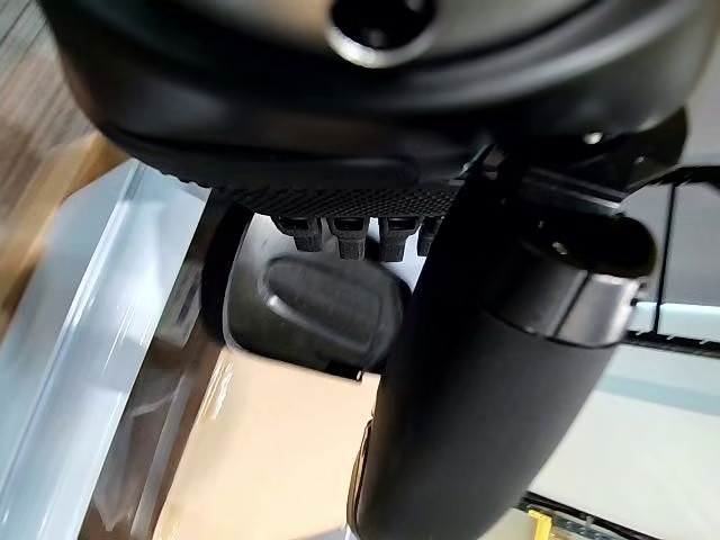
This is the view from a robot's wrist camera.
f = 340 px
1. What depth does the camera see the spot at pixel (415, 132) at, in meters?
0.050 m
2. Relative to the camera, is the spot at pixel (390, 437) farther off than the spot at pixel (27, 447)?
No
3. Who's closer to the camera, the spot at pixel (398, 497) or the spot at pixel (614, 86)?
The spot at pixel (614, 86)
